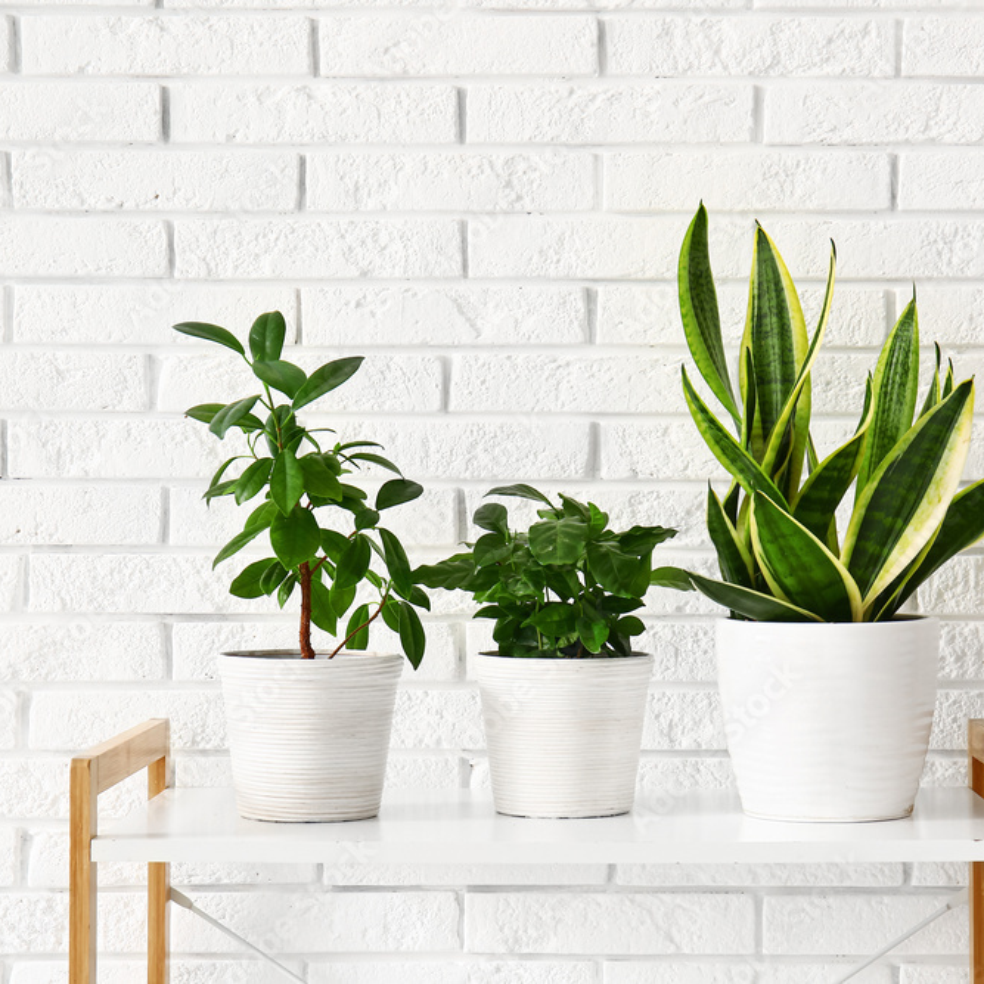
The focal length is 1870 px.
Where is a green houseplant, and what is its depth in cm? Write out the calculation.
Position in the image: (828, 543)
Opposite edges: (761, 229), (854, 818)
Span in the image = √((854 − 761)² + (818 − 229)²) = 596 px
True span ≈ 46.3 cm
Distance = focal length × true span / span in the image = 1870 × 46.3 / 596 = 145.3 cm
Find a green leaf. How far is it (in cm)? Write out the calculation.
Position in the image: (772, 335)
Opposite edges: (760, 226), (760, 459)
Span in the image = 459 − 226 = 233 px
True span ≈ 19.0 cm
Distance = focal length × true span / span in the image = 1870 × 19.0 / 233 = 152.5 cm
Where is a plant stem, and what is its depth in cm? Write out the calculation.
Position in the image: (306, 611)
Opposite edges: (304, 562), (307, 658)
Span in the image = √((307 − 304)² + (658 − 562)²) = 96 px
True span ≈ 7.7 cm
Distance = focal length × true span / span in the image = 1870 × 7.7 / 96 = 150.0 cm
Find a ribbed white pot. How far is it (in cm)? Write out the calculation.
Position in the image: (826, 716)
Opposite edges: (726, 719), (930, 713)
Span in the image = √((930 − 726)² + (719 − 713)²) = 204 px
True span ≈ 15.7 cm
Distance = focal length × true span / span in the image = 1870 × 15.7 / 204 = 143.9 cm
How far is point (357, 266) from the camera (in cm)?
168.2
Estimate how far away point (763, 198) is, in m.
1.681
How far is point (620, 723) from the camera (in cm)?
148.8
